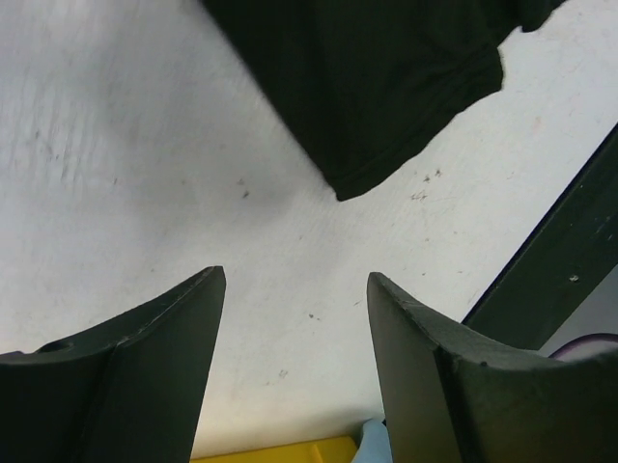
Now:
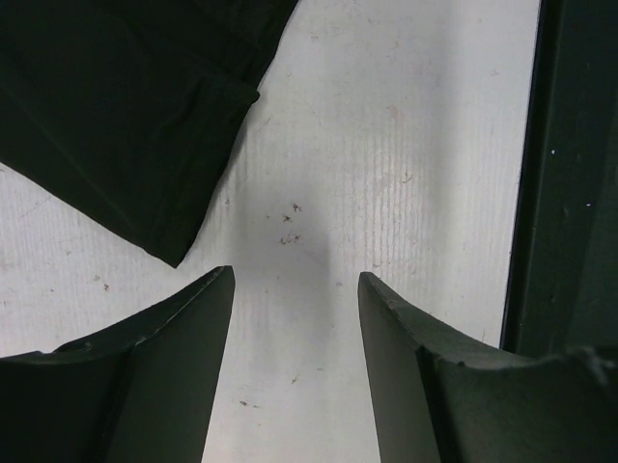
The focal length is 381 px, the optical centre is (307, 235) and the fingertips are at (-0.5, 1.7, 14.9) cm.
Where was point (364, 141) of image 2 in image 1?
[508, 137]
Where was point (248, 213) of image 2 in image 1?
[405, 165]
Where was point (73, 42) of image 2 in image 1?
out of view
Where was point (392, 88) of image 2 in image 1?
[548, 104]
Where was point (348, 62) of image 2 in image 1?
[541, 67]
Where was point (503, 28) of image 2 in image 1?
out of view
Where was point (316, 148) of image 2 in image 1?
[479, 129]
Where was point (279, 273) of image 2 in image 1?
[396, 221]
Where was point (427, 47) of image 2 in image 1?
[584, 82]
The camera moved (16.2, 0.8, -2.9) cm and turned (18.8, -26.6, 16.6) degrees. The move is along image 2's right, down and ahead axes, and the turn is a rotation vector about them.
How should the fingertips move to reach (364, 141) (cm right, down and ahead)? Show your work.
Same point in image 1: (508, 137)
Lens distortion: small
Corrected for the turn = (508, 137) rotated by (-18.8, 26.6, -16.6) degrees = (763, 145)
Shift in x = 763 - 364 = 399 px
Pixels from centre = 763 - 307 = 456 px
Depth = (focal length * move right - pixels from centre * move ahead) / shift = (381 * 16.2 - 456 * (-2.9)) / 399 = (6172.2 - (-1322.4)) / 399 = 7494.6 / 399 = 18.8 cm
Right of the camera = (x - centre x) * depth / focal length = (364 - 307) * 18.8 / 381 = 2.8 cm
Down from the camera = (y - centre y) * depth / focal length = (141 - 235) * 18.8 / 381 = -4.6 cm
Offset = (right, down, depth) - fingertips = (2.8, -4.6, 18.8) - (-0.5, 1.7, 14.9) = (3.3, -6.3, 3.9) cm
Would closing now pinch that exact spot? no
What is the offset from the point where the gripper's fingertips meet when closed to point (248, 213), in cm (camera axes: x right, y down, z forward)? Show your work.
Same point in image 1: (405, 165)
Lens distortion: small
Corrected for the turn = (405, 165) rotated by (-18.8, 26.6, -16.6) degrees = (618, 228)
Shift in x = 618 - 248 = 370 px
Pixels from centre = 618 - 307 = 311 px
Depth = (focal length * move right - pixels from centre * move ahead) / shift = (381 * 16.2 - 311 * (-2.9)) / 370 = (6172.2 - (-901.9)) / 370 = 7074.1 / 370 = 19.1 cm
Right of the camera = (x - centre x) * depth / focal length = (248 - 307) * 19.1 / 381 = -3.0 cm
Down from the camera = (y - centre y) * depth / focal length = (213 - 235) * 19.1 / 381 = -1.1 cm
Offset = (right, down, depth) - fingertips = (-3.0, -1.1, 19.1) - (-0.5, 1.7, 14.9) = (-2.5, -2.8, 4.2) cm
Would closing now pinch that exact spot? no
